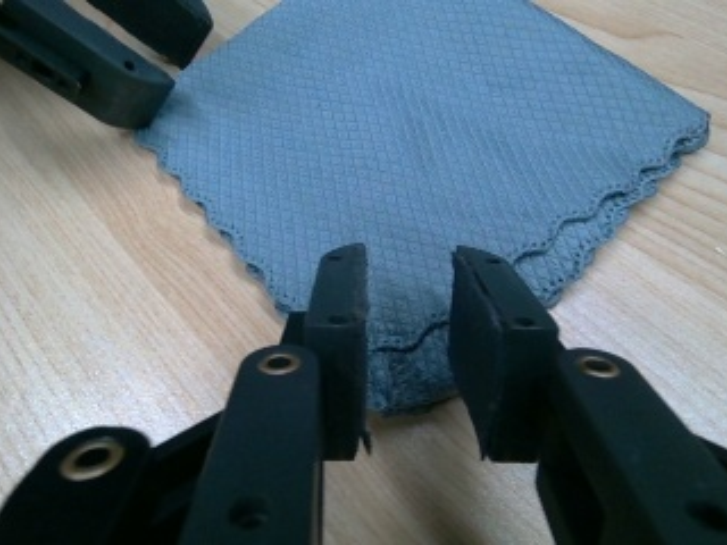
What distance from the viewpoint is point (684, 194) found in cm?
12.8

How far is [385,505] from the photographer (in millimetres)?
95

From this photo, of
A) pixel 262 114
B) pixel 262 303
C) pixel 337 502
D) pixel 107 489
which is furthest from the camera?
pixel 262 114

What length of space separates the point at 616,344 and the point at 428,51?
4.15 inches

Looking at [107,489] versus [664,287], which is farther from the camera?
[664,287]

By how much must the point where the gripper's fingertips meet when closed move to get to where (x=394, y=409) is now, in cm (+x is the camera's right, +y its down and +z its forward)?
(-0.4, 2.0, -1.7)

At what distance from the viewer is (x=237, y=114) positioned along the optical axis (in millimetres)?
148

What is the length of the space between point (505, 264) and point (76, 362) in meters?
0.10

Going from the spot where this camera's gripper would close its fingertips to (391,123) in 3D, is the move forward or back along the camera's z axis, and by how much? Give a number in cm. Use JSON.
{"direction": "forward", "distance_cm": 2.4}

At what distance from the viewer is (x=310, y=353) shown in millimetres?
69

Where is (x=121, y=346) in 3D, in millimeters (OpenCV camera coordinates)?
(-57, 17, 116)

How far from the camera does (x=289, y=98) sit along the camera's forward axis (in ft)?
0.48

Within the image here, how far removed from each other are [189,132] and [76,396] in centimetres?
8.0

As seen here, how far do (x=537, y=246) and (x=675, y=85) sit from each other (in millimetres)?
89

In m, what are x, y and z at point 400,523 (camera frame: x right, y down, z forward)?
(0.007, 0.048, 0.093)

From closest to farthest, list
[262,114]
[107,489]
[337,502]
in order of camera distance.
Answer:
[107,489] → [337,502] → [262,114]

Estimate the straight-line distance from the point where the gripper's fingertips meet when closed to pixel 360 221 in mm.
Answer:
22

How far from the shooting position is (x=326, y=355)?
0.07 metres

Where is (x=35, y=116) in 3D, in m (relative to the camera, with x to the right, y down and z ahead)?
(-0.106, -0.050, 0.160)

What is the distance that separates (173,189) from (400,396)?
0.09m

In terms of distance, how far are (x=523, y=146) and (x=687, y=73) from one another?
6.5cm

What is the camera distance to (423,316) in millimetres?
101

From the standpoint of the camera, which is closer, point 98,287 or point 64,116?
point 98,287

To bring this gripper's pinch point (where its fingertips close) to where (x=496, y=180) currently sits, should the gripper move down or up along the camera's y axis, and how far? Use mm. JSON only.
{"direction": "up", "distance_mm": 31}

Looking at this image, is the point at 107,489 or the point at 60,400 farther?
the point at 60,400

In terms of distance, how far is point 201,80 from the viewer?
0.518ft

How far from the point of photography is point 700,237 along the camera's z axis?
0.397 ft
